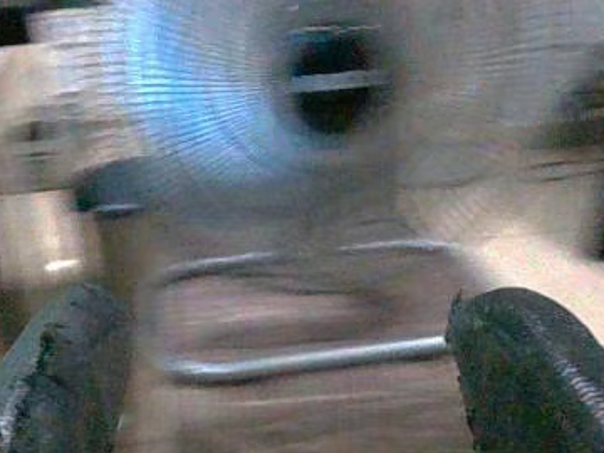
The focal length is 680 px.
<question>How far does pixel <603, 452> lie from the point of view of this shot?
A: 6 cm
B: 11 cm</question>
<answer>A</answer>
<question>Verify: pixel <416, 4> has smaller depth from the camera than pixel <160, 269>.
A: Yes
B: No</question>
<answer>A</answer>
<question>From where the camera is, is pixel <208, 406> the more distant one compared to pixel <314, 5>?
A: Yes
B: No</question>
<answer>A</answer>
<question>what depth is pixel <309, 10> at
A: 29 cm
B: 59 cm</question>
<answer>B</answer>
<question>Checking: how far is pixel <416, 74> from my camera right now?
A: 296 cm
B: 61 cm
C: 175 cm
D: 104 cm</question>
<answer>B</answer>
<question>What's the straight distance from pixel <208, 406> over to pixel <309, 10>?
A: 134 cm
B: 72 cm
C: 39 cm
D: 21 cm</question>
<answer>C</answer>
